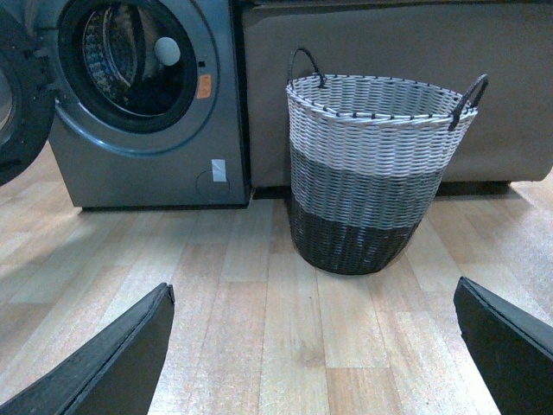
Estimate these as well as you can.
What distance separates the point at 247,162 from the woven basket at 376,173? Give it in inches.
About 18.8 in.

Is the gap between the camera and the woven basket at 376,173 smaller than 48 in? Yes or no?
Yes.

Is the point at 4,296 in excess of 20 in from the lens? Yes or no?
Yes.

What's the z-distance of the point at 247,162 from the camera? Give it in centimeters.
About 107.3 cm.

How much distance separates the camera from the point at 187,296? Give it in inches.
About 32.8 in.

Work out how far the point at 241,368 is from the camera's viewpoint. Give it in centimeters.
About 65.4 cm.

